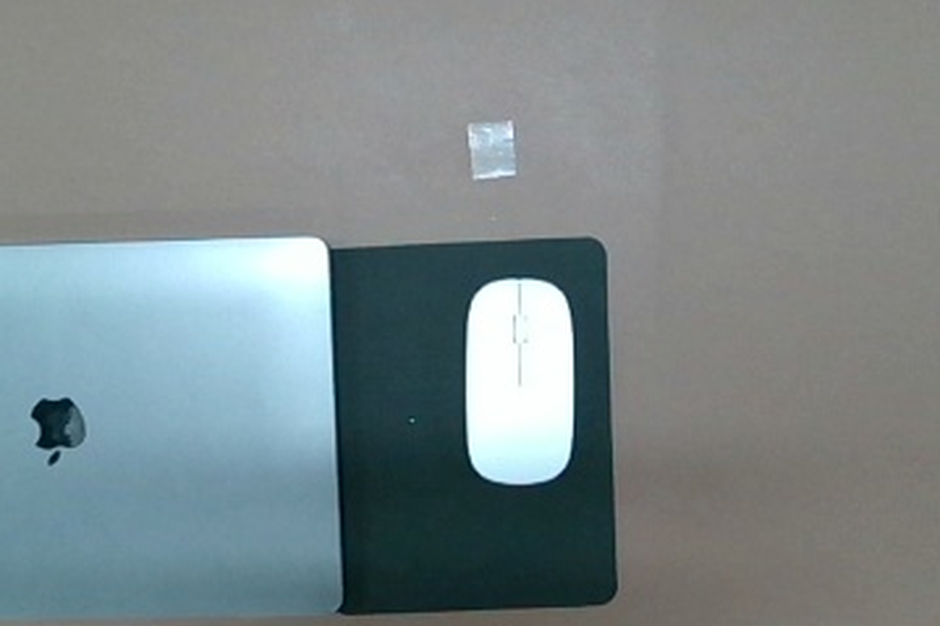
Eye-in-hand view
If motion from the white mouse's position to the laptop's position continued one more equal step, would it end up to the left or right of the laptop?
Left
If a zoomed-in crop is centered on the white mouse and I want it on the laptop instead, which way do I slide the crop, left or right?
Left
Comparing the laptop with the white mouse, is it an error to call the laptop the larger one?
No
